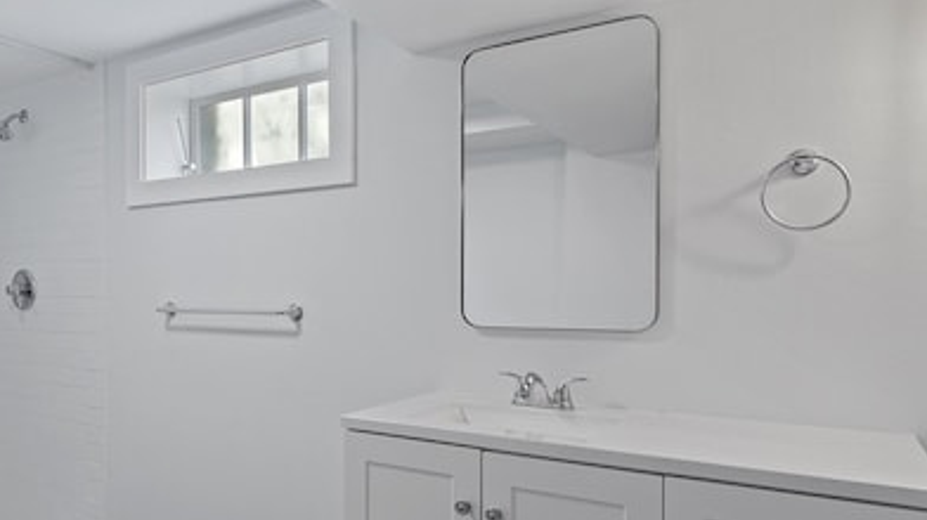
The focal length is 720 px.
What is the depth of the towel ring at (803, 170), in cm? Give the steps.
Opposite edges: (757, 190), (853, 190)
Physical span ≈ 22.4 cm
Span in pixels = 853 - 757 = 96 px
Distance = focal length · physical span / span in pixels = 720 · 22.4 / 96 = 168.0 cm
